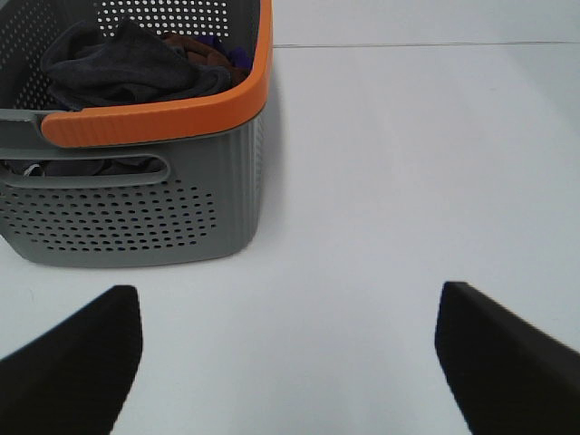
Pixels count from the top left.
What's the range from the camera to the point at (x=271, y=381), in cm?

35.7 cm

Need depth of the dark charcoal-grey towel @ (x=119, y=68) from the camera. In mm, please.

446 mm

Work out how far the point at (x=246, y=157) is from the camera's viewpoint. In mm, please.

349 mm

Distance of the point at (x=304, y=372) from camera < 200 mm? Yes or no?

No

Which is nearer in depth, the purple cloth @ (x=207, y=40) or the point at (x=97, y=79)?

The point at (x=97, y=79)

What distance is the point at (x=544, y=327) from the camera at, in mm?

394 mm

